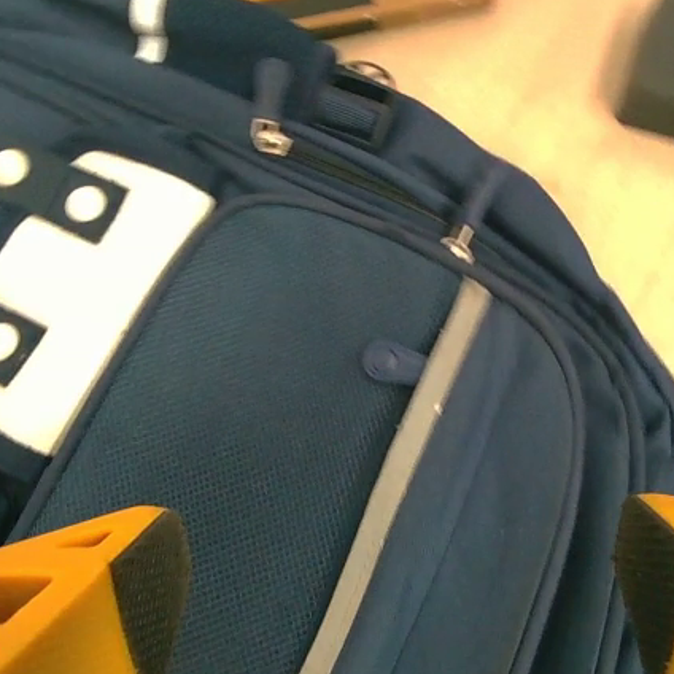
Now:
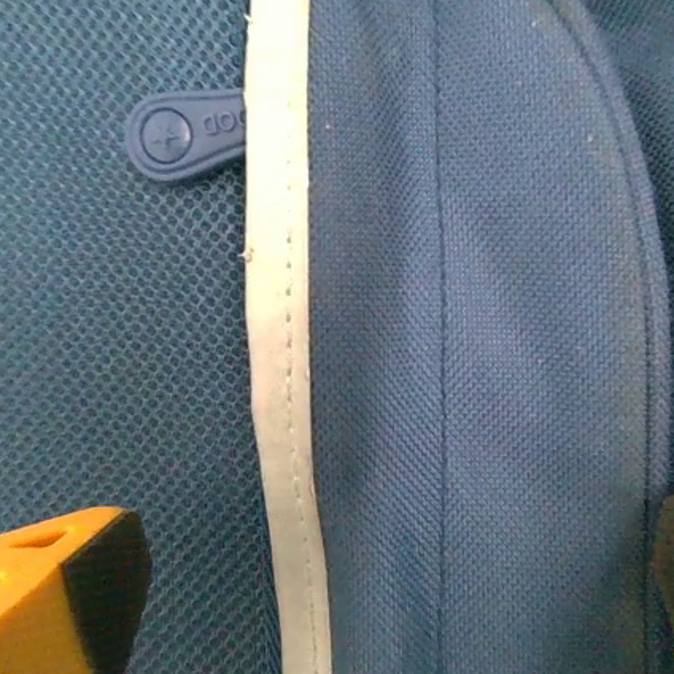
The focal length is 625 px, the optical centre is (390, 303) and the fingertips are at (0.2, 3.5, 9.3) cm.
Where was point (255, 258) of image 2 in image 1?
[402, 430]
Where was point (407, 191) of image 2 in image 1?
[474, 440]
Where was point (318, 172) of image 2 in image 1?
[440, 413]
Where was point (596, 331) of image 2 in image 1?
[531, 524]
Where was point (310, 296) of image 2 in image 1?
[414, 464]
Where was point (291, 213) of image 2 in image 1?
[428, 421]
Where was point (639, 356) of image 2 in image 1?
[548, 546]
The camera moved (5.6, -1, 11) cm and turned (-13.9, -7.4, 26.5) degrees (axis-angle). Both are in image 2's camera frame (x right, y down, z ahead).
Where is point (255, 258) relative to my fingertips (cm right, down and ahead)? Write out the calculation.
Same point in image 1: (402, 430)
Lens distortion: small
Corrected for the turn = (402, 430) rotated by (13.9, 7.4, -26.5) degrees = (501, 245)
Parallax in x = 501 - 255 = 246 px
Pixels from centre = 501 - 390 = 111 px
Depth = (focal length * move right - pixels from centre * move ahead) / parallax = (625 * 5.6 - 111 * 11) / 246 = (3500 - 1221) / 246 = 2279 / 246 = 9.3 cm
Right of the camera = (x - centre x) * depth / focal length = (255 - 390) * 9.3 / 625 = -2.0 cm
Down from the camera = (y - centre y) * depth / focal length = (258 - 303) * 9.3 / 625 = -0.7 cm
From the fingertips = (right, down, depth) - fingertips = (-2.0, -0.7, 9.3) - (0.2, 3.5, 9.3) = (-2.2, -4.2, 0.0) cm
Between the fingers? no
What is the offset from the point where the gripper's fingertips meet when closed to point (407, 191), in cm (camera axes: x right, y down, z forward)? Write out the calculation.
Same point in image 1: (474, 440)
Lens distortion: small
Corrected for the turn = (474, 440) rotated by (13.9, 7.4, -26.5) degrees = (573, 222)
Parallax in x = 573 - 407 = 166 px
Pixels from centre = 573 - 390 = 183 px
Depth = (focal length * move right - pixels from centre * move ahead) / parallax = (625 * 5.6 - 183 * 11) / 166 = (3500 - 2013) / 166 = 1487 / 166 = 9.0 cm
Right of the camera = (x - centre x) * depth / focal length = (407 - 390) * 9.0 / 625 = 0.2 cm
Down from the camera = (y - centre y) * depth / focal length = (191 - 303) * 9.0 / 625 = -1.6 cm
From the fingertips = (right, down, depth) - fingertips = (0.2, -1.6, 9.0) - (0.2, 3.5, 9.3) = (0.0, -5.1, -0.3) cm
Between the fingers? no
